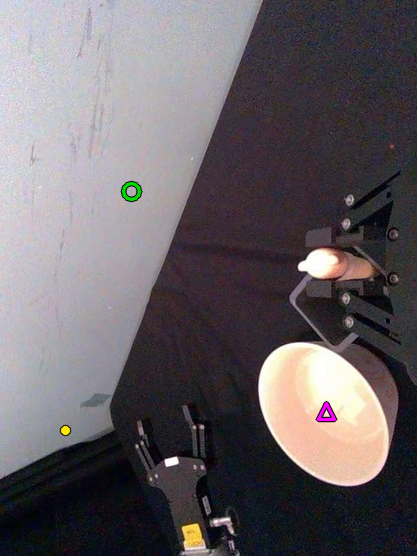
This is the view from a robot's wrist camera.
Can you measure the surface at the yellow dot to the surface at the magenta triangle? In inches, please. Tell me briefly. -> About 27.5 in.
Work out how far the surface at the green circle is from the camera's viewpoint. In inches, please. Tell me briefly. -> Estimated at 17.7 in.
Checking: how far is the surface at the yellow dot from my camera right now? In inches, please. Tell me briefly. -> Looks like 32.4 in.
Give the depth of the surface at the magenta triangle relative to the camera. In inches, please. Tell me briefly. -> Estimated at 14.2 in.
